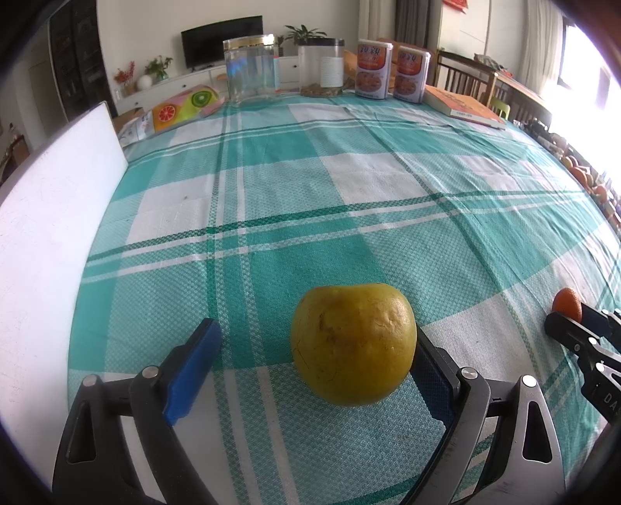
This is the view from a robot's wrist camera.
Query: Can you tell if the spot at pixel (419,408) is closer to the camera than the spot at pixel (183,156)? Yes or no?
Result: Yes.
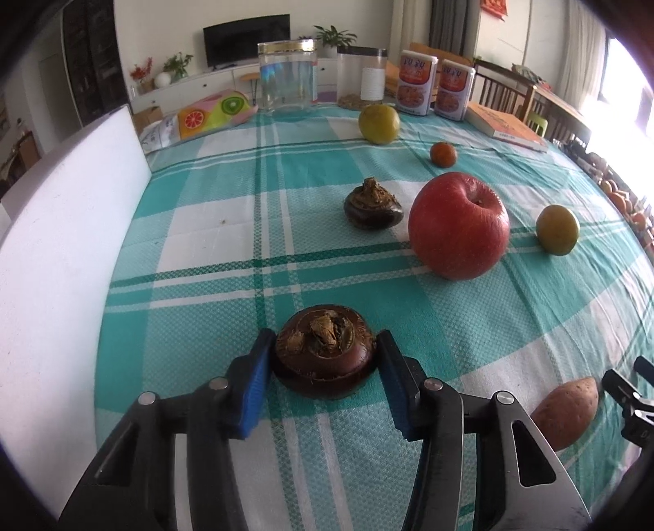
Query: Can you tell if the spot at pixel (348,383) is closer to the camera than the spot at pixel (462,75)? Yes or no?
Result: Yes.
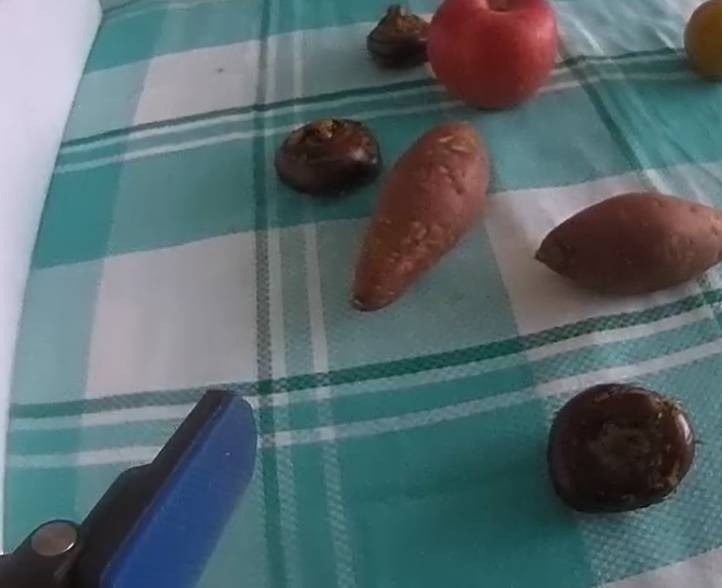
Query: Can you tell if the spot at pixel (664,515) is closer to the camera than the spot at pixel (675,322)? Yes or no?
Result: Yes.
